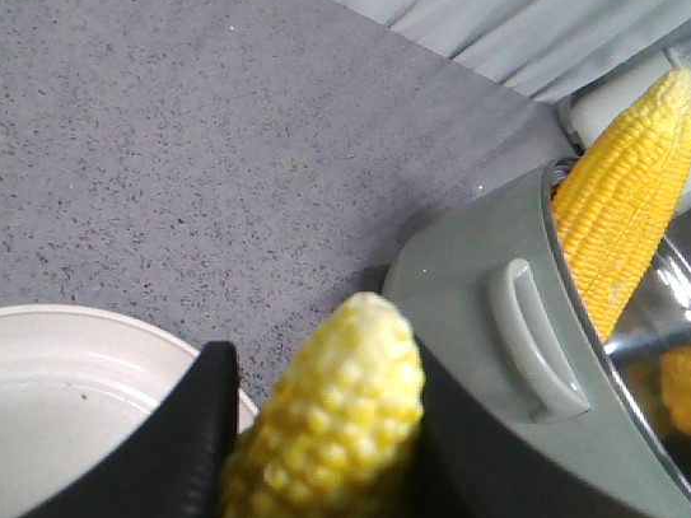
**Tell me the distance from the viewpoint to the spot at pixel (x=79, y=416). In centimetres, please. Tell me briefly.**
Looks like 23.6 cm.

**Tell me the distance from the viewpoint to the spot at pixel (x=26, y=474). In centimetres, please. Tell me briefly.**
Looks like 21.7 cm.

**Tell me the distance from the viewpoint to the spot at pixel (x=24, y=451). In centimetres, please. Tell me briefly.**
Looks like 21.9 cm.

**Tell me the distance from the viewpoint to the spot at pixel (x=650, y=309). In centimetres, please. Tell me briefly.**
Looks like 46.6 cm.

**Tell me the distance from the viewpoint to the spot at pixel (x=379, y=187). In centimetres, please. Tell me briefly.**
Looks like 49.8 cm.

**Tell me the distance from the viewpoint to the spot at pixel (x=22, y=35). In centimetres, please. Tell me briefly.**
Looks like 31.4 cm.

